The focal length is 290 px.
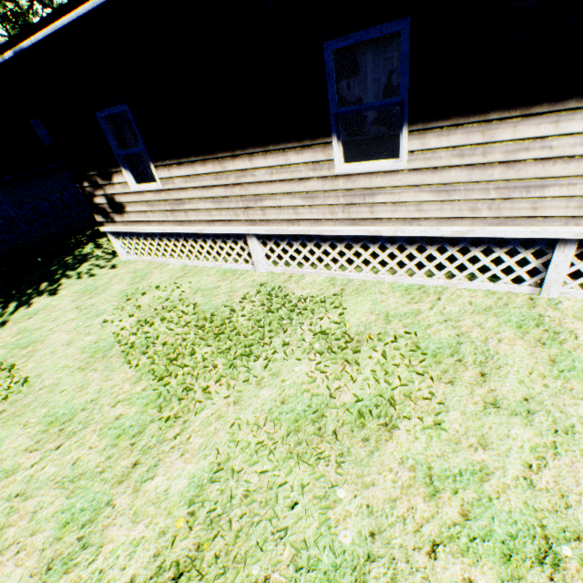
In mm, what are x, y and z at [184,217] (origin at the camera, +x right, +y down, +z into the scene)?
(-2418, -1677, 6586)

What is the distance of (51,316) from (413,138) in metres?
8.02

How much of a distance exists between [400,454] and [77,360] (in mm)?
5293

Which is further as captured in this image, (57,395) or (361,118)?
(361,118)

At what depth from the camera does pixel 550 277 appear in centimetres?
407

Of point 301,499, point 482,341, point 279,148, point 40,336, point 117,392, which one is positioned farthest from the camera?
point 40,336

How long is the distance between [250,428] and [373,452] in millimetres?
1375

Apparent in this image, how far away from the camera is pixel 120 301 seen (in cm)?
662

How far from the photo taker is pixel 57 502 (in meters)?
3.08

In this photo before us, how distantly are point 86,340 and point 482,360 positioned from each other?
6.55 meters

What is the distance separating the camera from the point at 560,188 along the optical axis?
11.5 ft

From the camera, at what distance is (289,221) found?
17.8 ft

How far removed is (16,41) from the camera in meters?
4.18

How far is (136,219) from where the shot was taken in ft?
24.3

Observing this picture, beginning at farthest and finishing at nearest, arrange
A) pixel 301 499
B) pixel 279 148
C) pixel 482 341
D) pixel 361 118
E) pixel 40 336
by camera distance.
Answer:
pixel 361 118, pixel 40 336, pixel 279 148, pixel 482 341, pixel 301 499

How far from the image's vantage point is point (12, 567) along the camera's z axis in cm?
267

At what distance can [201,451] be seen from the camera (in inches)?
128

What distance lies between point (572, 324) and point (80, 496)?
6.14 m

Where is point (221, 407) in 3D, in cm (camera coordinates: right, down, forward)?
(-88, 147, 370)

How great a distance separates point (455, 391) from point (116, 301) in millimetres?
6827

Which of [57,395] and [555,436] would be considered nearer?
[555,436]

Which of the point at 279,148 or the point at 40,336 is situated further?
the point at 40,336

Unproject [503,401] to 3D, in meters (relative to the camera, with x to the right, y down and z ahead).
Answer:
(2.25, 1.17, 3.10)
